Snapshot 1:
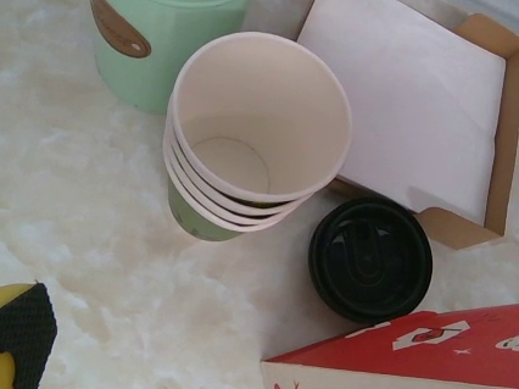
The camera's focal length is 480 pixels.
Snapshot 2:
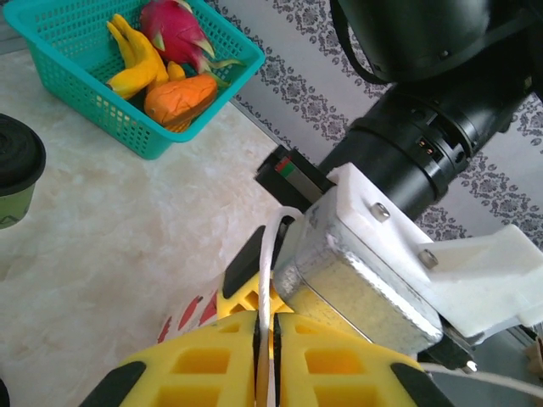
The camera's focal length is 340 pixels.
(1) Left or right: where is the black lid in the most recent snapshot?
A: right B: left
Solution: B
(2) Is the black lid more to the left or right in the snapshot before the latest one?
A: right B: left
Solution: A
